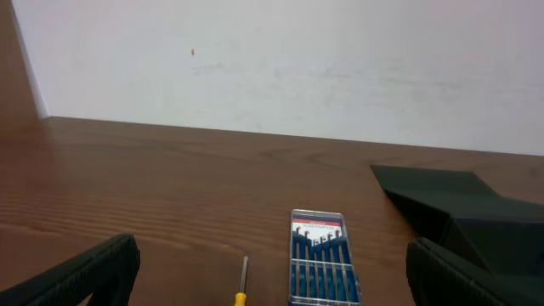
how much the gripper must go left-right, up-down and front-back for touching the blue screwdriver-set case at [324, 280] in cm? Number only. Positive means left and down and forward. -5.2, +16.7, +12.4
